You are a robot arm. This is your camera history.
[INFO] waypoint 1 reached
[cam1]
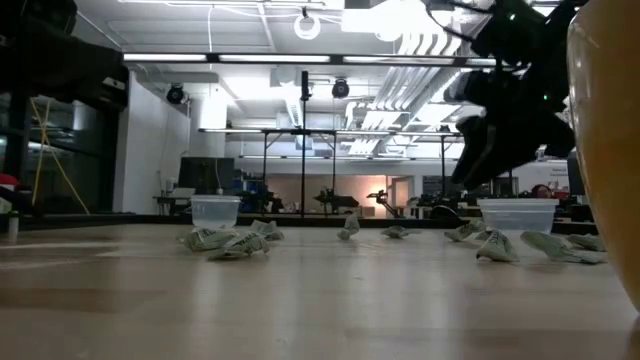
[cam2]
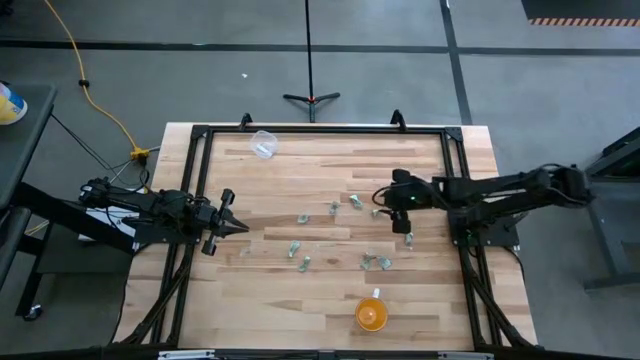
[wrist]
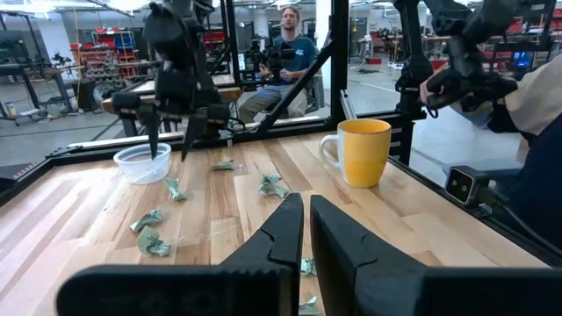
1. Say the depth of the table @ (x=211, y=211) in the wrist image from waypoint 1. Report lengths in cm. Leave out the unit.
45.2
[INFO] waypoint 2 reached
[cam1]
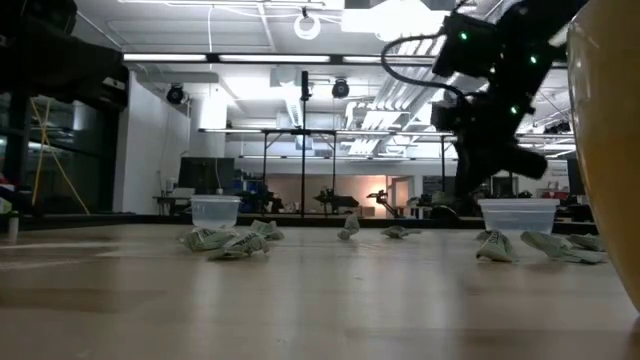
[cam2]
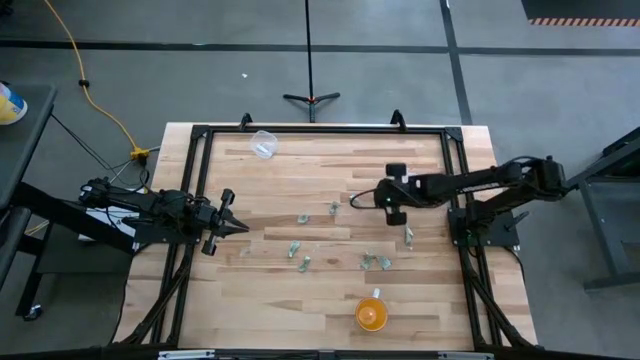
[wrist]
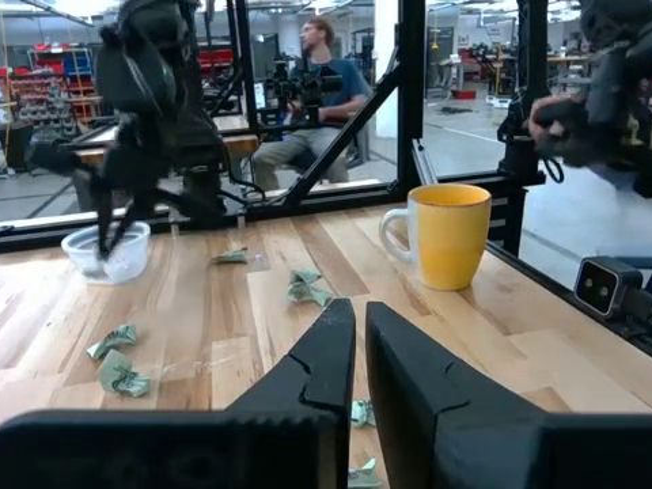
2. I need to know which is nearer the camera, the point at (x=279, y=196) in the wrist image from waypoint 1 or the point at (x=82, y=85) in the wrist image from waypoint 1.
point at (x=279, y=196) in the wrist image from waypoint 1
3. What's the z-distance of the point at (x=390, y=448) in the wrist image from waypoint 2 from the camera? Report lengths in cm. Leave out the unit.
7.8
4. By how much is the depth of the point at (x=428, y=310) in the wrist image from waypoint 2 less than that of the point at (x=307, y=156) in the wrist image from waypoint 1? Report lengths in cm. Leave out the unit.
17.9
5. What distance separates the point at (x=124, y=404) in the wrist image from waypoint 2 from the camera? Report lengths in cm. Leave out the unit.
34.9
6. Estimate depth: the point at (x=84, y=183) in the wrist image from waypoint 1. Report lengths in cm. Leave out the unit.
57.0
